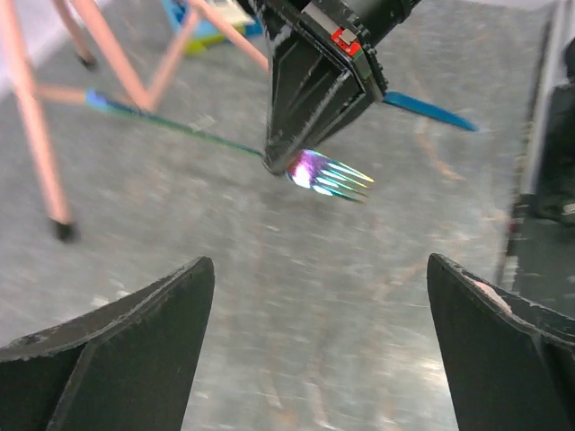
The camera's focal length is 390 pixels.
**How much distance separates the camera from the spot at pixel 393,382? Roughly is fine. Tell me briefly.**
About 32 centimetres from the camera.

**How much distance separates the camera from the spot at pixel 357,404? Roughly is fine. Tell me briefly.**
About 31 centimetres from the camera.

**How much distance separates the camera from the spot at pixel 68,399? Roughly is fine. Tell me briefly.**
About 7 centimetres from the camera.

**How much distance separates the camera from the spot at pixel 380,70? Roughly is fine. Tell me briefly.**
About 24 centimetres from the camera.

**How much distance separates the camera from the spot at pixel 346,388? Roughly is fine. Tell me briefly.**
About 32 centimetres from the camera.

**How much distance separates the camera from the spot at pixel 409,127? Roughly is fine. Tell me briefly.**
About 46 centimetres from the camera.

